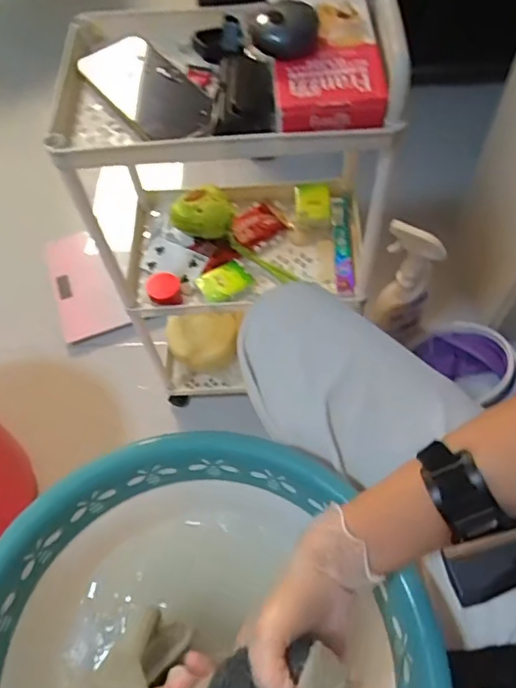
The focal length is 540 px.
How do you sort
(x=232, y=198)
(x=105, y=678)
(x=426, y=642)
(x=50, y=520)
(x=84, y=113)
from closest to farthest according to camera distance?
(x=105, y=678) < (x=426, y=642) < (x=50, y=520) < (x=84, y=113) < (x=232, y=198)

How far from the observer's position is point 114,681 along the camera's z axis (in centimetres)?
35.2

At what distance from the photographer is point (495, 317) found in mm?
895

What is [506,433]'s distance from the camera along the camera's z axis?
351 mm

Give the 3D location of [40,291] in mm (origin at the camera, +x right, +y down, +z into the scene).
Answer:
(-649, -156, 1598)

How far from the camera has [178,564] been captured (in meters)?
0.526

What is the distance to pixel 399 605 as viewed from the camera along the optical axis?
0.428 meters

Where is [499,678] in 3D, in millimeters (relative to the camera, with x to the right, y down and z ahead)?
(174, 241, 389)

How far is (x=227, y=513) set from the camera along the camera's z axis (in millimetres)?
532

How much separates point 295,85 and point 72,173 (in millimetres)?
209

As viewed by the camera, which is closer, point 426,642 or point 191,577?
point 426,642

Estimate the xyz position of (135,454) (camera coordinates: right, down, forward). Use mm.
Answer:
(-108, 98, 475)

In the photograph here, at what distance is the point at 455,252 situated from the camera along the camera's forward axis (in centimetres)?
117.0

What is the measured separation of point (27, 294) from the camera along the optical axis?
160.7 centimetres

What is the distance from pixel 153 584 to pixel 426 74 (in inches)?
47.78

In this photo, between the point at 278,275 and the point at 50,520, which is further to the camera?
the point at 278,275

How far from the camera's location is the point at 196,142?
1.468 feet

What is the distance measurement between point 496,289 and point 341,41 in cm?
92.0

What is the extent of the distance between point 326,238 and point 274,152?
0.857ft

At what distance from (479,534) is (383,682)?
0.652ft

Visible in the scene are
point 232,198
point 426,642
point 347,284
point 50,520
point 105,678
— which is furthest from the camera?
point 232,198

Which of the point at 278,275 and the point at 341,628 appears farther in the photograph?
the point at 278,275

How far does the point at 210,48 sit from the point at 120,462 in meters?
0.402
